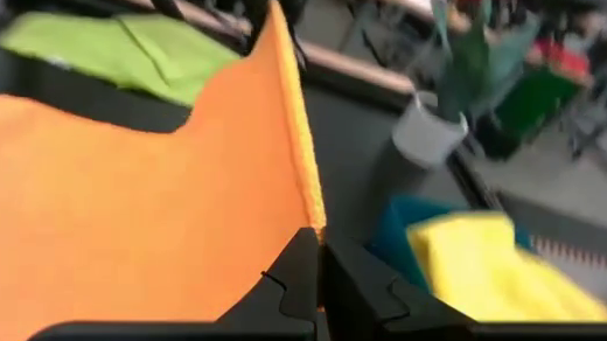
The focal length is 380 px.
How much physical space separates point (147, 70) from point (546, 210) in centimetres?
281.6

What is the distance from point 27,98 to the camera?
1.229 feet

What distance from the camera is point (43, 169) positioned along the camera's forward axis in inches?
12.43

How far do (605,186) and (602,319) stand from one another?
12.172 ft

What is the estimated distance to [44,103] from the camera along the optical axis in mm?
379

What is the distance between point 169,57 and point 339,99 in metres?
0.289

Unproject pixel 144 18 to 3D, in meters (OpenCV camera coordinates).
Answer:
(-0.245, -0.234, 0.568)

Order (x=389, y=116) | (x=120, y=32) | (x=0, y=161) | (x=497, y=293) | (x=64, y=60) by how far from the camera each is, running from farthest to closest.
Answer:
1. (x=389, y=116)
2. (x=120, y=32)
3. (x=64, y=60)
4. (x=497, y=293)
5. (x=0, y=161)

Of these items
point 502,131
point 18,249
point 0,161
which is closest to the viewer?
point 18,249

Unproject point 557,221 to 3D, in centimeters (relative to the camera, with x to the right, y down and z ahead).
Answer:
(165.1, 33.3, 254.9)

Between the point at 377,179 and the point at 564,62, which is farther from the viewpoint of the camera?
the point at 564,62

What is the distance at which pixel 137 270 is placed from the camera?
28.8 centimetres

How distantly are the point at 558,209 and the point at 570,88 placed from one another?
2.670ft

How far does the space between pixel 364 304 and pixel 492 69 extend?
0.534 m

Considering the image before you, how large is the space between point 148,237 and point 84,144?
0.408 ft

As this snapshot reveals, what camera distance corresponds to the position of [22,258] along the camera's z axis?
26.0 cm

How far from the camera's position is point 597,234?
263.6 centimetres

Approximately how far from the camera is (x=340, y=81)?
2.300ft

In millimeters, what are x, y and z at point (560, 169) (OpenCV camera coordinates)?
(2088, -3, 3191)

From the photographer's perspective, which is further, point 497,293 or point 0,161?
point 497,293

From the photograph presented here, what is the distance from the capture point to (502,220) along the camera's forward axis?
1.455ft

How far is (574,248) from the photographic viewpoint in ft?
7.851
